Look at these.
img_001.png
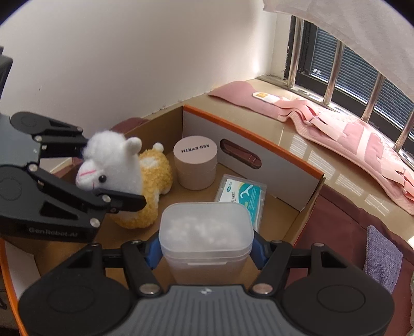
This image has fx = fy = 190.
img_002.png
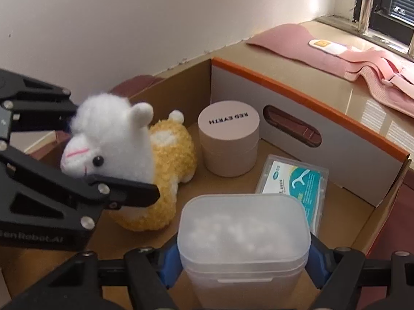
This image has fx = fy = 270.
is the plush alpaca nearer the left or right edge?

Left

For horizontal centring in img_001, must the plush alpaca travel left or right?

Right

